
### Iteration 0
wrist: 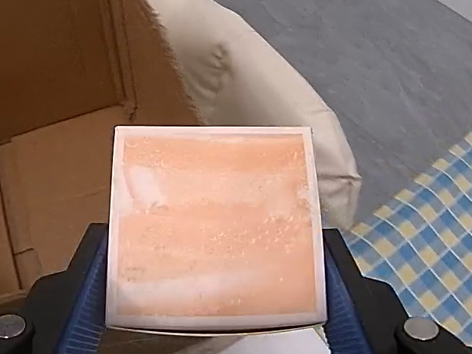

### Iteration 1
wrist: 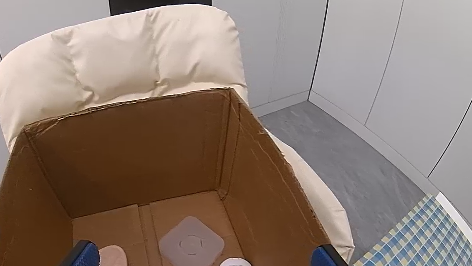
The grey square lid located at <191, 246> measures 0.08 m across.
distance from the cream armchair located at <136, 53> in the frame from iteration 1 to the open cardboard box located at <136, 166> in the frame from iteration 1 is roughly 0.23 m
